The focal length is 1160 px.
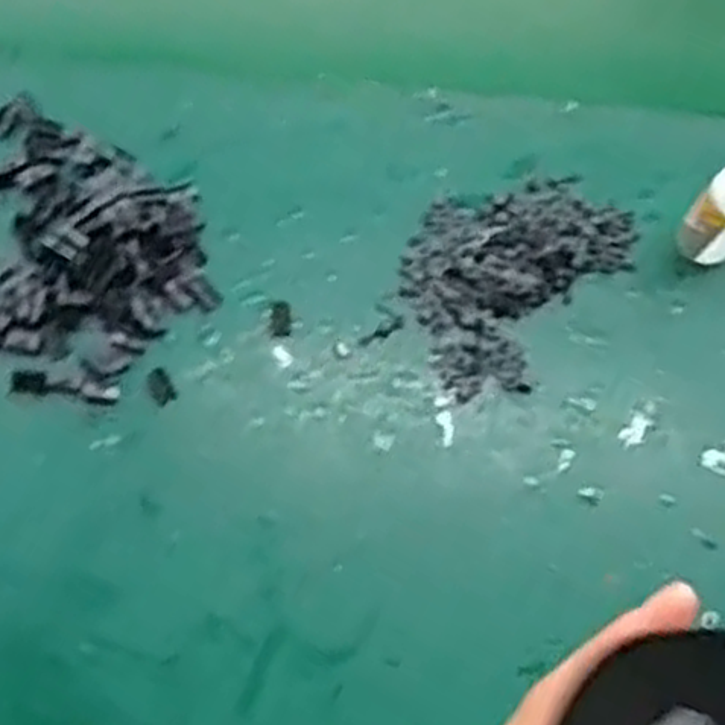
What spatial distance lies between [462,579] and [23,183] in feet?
0.795

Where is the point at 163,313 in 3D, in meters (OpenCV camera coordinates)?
(-0.081, -0.020, 0.465)

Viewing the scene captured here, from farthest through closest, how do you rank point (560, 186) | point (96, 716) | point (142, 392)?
point (560, 186) > point (142, 392) > point (96, 716)

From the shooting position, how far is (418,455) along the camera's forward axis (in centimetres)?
45.6

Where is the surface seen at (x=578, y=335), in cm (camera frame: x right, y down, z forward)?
(8.8, -1.1, 48.3)

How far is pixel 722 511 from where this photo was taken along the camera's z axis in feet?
1.524

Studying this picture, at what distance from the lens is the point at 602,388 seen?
1.562ft

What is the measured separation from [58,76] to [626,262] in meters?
0.260

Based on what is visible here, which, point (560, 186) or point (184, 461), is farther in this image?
point (560, 186)

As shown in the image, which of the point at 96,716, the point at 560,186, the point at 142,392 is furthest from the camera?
the point at 560,186

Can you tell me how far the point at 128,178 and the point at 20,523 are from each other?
0.498ft

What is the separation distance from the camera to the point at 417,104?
51.9cm

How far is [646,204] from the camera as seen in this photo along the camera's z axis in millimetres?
506

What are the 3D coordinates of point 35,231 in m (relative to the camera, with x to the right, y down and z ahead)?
(-0.136, -0.054, 0.471)

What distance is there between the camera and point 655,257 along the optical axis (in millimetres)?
499

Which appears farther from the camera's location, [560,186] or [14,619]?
[560,186]

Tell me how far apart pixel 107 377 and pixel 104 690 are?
0.120 metres

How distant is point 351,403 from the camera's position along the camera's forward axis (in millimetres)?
461

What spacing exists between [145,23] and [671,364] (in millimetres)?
277

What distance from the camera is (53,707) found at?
411 millimetres

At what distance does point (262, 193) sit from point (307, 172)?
0.023 m

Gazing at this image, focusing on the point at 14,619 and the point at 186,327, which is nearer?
the point at 14,619

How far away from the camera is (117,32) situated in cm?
51.9
